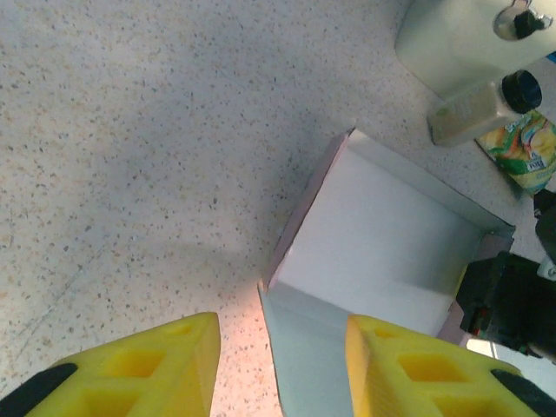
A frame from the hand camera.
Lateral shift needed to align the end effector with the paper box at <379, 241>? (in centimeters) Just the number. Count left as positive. -8.9
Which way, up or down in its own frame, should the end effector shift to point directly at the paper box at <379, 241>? down
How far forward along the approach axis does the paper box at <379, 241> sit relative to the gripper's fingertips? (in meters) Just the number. 0.198
